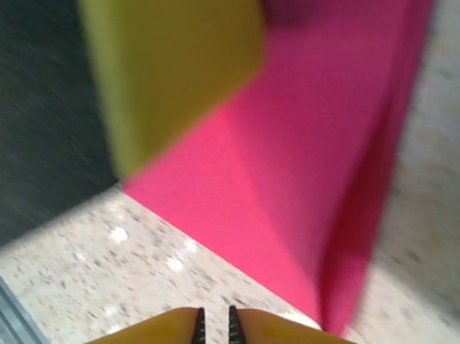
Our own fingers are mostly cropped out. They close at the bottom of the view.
To center the gripper on the paper at pixel (302,145), go left or right?
Answer: right
Determine if the end effector, advanced 5.9cm along its pointing direction, would still be short of the paper at pixel (302,145). (Y/N)
Answer: N
In image space from the wrist cam, does the gripper go up or down toward the paper at pixel (302,145)?
Answer: up
